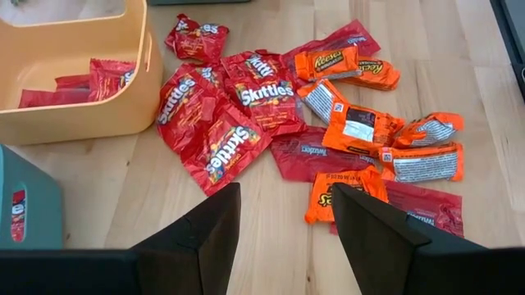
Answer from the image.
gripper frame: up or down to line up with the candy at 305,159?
down
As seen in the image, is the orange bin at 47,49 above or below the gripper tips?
above
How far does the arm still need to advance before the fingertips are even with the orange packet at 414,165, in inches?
about 5.1 in
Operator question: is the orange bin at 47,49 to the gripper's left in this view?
yes
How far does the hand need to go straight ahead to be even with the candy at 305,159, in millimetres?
about 149 mm
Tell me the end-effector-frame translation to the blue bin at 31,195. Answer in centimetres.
left: 20.2 cm, down: 5.3 cm, forward: 9.2 cm
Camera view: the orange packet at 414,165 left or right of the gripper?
right
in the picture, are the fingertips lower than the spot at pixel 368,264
no
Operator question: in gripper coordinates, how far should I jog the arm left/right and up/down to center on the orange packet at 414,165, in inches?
right: 5.1 in, down: 1.6 in
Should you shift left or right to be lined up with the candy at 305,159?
right
